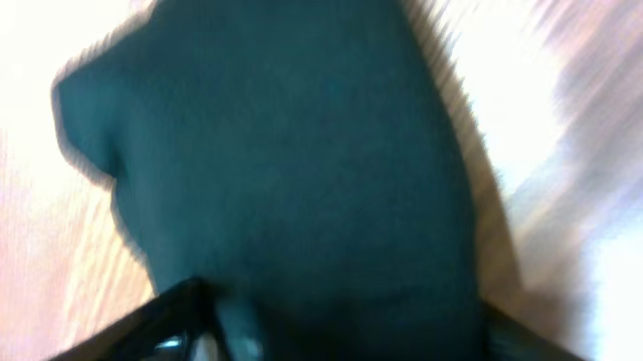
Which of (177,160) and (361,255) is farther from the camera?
(177,160)

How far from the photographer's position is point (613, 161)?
0.075 metres

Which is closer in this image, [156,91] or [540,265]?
[540,265]

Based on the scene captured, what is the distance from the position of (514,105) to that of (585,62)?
1.7 cm

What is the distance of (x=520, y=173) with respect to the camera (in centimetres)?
8.4

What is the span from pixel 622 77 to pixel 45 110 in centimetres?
27.5

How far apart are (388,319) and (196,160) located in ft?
0.250

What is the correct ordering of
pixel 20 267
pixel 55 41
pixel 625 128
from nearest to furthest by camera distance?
pixel 625 128, pixel 55 41, pixel 20 267

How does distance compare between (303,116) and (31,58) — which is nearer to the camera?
(303,116)

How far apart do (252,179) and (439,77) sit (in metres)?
0.061

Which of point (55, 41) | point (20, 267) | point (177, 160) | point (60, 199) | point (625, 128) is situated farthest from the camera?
point (20, 267)

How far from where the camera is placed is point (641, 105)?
72mm

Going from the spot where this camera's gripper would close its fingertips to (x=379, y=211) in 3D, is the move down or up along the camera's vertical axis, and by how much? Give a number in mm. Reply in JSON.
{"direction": "up", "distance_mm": 27}

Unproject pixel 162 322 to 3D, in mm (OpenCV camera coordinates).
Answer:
(-34, 32, 71)

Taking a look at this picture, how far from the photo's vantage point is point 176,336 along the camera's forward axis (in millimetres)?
80

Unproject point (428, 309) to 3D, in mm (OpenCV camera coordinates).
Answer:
(27, 32, 81)

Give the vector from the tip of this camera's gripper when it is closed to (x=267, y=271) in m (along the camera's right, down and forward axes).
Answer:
(-0.015, -0.008, 0.000)

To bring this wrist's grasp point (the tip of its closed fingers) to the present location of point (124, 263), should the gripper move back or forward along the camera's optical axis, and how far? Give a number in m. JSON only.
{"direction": "forward", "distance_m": 0.088}

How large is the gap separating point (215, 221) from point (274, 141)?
33mm

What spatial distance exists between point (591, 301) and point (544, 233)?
0.019 m

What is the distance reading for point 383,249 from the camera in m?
0.084

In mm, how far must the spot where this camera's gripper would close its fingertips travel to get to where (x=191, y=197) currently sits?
54

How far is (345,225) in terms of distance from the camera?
0.087m

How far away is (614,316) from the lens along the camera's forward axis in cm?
7.9

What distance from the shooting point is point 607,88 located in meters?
0.074

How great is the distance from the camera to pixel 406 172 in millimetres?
84

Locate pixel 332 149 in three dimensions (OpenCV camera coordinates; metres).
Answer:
(0.004, -0.008, 0.089)
